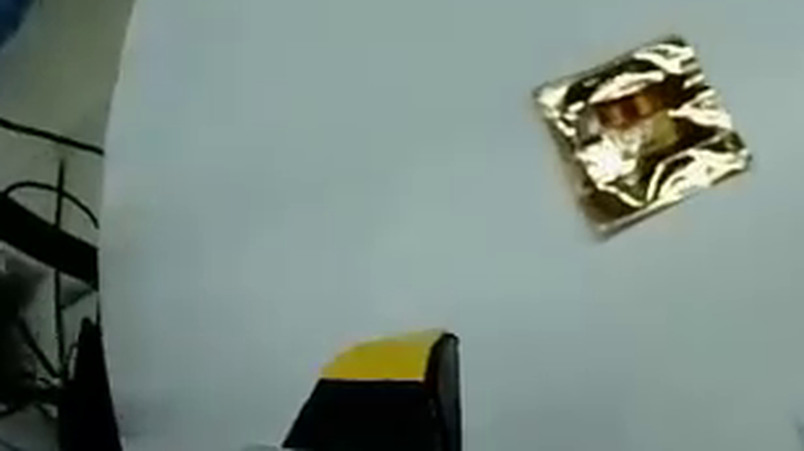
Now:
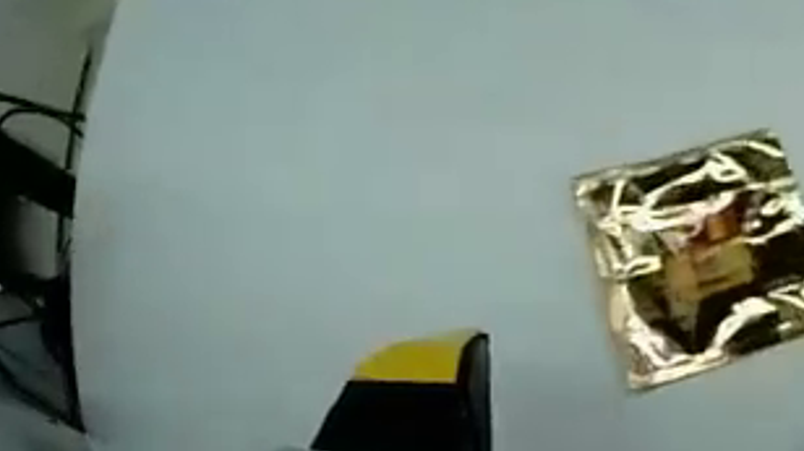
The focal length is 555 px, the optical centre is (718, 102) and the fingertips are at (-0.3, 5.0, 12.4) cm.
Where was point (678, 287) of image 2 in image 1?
[621, 153]
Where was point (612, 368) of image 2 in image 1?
[578, 223]
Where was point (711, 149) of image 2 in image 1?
[633, 54]
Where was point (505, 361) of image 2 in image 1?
[492, 235]
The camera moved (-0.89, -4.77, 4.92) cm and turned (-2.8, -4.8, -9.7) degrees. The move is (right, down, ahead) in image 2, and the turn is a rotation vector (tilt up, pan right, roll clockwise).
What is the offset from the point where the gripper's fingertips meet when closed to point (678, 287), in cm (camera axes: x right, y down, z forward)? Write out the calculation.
Match in image 1: (621, 153)
Lens distortion: small
With the camera's turn undone = (621, 153) rotated by (2.8, 4.8, 9.7) degrees = (664, 113)
Shift in y = 113 - 287 = -174 px
Pixels from centre = 113 - 102 = 11 px
Depth = (focal length · move down - pixels from centre · move ahead) / shift = (555 · (-4.77) - 11 · 4.92) / (-174) = (-2647.35 - 54.12) / (-174) = -2701.47 / (-174) = 15.5 cm
Right of the camera ≈ -1.2 cm
Down from the camera ≈ 5.4 cm
Offset = (right, down, depth) - fingertips = (-1.2, 5.4, 15.5) - (-0.3, 5.0, 12.4) = (-0.9, 0.4, 3.1) cm
If I closed now, would that point be between the fingertips? no
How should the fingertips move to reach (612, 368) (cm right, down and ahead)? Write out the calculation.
Match in image 1: (578, 223)
Lens distortion: too large to triangulate
Depth ≈ 13.7 cm
Right of the camera ≈ -2.9 cm
Down from the camera ≈ 7.3 cm
Offset = (right, down, depth) - fingertips = (-2.9, 7.3, 13.7) - (-0.3, 5.0, 12.4) = (-2.6, 2.3, 1.3) cm
If I closed now, would that point be between the fingertips? no
